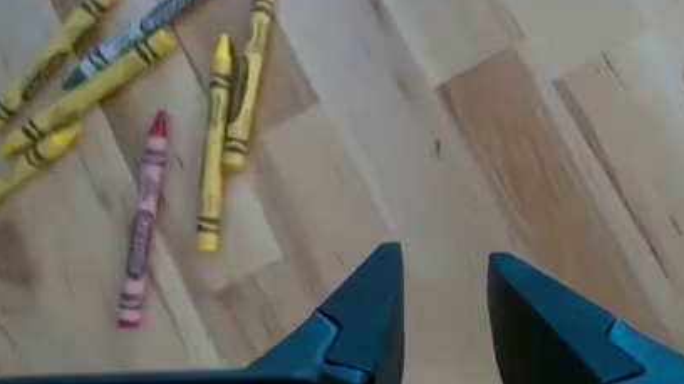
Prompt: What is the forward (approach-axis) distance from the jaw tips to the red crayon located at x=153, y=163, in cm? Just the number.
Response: 12.3

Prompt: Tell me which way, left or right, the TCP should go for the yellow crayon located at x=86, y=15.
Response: left

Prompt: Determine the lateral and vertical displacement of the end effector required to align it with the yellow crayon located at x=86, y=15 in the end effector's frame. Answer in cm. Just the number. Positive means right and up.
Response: [-15.3, 3.9]

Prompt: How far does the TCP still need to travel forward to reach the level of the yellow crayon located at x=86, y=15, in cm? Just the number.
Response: 15.2

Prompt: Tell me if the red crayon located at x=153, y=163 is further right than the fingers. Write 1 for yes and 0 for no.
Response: 0

